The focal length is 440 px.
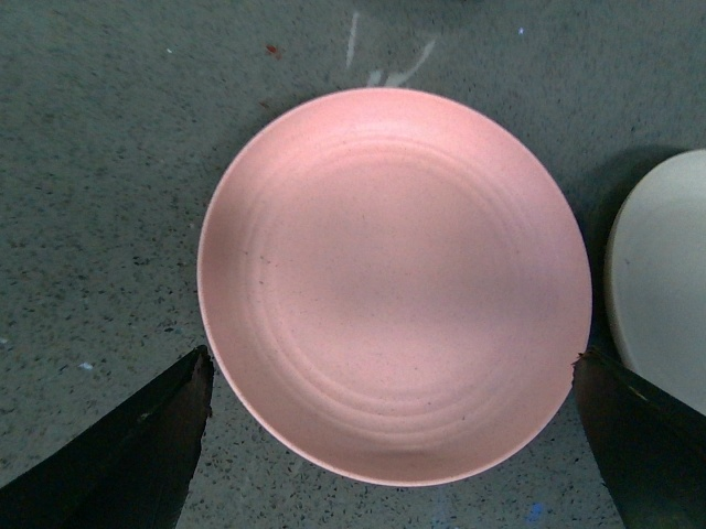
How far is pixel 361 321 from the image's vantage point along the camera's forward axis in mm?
251

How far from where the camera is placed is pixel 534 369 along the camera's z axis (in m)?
0.249

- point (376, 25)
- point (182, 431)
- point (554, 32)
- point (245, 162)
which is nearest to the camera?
point (182, 431)

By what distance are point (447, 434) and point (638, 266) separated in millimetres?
178

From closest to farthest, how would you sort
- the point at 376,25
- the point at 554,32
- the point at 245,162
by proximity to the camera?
the point at 245,162 → the point at 376,25 → the point at 554,32

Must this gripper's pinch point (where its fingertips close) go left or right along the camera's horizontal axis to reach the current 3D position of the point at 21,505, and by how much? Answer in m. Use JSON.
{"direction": "left", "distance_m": 0.052}

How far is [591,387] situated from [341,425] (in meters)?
0.156

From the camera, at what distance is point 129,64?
271mm

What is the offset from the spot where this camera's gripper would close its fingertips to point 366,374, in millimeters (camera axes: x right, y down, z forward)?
(-1, 36, 142)

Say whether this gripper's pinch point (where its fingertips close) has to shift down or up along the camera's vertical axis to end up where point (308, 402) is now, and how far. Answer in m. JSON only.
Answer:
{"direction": "down", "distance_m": 0.048}

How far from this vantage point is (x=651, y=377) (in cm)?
26.8

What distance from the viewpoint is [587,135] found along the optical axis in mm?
325

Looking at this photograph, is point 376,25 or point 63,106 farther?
point 376,25

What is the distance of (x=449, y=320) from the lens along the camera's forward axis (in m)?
0.263

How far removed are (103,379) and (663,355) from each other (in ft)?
1.077

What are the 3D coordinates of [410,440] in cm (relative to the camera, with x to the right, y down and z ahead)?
(3.1, 8.9, 23.0)

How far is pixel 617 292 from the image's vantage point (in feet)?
0.885

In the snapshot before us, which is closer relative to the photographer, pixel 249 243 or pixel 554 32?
pixel 249 243

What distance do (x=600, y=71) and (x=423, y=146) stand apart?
178 mm

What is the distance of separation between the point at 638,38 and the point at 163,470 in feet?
1.498

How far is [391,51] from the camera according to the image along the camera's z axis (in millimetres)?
314

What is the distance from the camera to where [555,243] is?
27.0 centimetres

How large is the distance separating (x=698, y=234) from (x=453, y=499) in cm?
25.2

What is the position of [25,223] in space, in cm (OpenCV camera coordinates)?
(-17.6, -2.6, 23.4)

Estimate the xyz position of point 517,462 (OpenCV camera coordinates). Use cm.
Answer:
(9.4, 10.8, 24.8)

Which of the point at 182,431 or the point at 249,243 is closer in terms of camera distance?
the point at 182,431

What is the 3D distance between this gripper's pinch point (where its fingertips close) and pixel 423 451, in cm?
14.5
